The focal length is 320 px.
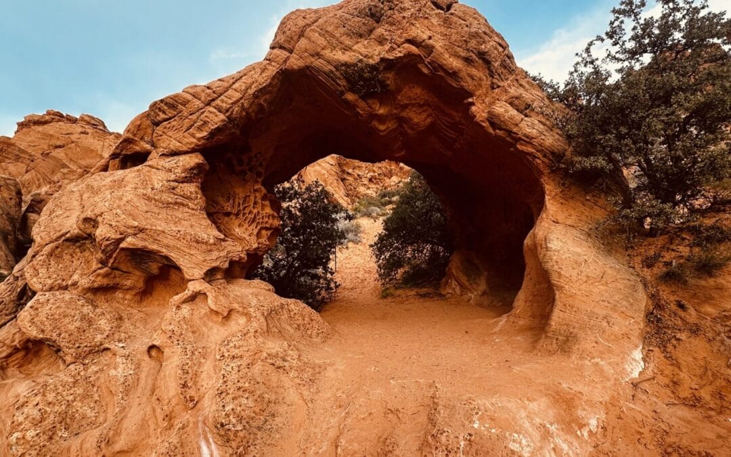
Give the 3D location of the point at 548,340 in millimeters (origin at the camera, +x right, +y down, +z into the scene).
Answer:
(2733, 1677, 4816)

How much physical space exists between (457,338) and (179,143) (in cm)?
649

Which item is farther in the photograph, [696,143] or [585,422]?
[696,143]

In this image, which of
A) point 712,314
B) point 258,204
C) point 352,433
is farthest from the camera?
point 258,204

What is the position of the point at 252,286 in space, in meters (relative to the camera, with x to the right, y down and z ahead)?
(-2.00, 1.02, 5.70)

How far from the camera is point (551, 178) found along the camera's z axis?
6.06 m

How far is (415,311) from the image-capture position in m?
8.93

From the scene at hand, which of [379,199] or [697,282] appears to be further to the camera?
[379,199]

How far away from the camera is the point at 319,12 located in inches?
269

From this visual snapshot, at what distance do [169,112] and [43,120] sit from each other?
12453mm

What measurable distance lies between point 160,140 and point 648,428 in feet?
27.2

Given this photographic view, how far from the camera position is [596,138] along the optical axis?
5.67m

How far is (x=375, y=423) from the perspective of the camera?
343 centimetres

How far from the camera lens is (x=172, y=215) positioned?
5.22 m

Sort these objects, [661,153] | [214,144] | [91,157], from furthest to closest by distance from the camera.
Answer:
1. [91,157]
2. [214,144]
3. [661,153]

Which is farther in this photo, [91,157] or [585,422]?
[91,157]

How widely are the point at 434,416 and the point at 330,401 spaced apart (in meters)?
1.24

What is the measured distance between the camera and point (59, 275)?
14.9ft

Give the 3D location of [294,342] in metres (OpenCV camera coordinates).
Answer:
(-1.07, 1.70, 4.82)

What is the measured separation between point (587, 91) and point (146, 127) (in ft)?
27.6

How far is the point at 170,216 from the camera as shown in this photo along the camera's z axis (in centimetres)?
517

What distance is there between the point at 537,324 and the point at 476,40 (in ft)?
18.2

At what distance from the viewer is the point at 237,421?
3.32 meters
